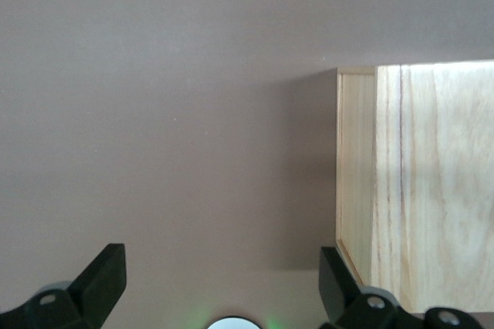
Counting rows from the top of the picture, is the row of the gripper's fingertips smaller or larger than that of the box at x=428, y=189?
Larger

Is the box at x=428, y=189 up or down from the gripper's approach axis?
Down

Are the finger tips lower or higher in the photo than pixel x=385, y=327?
Higher

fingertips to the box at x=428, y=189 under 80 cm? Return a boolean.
True

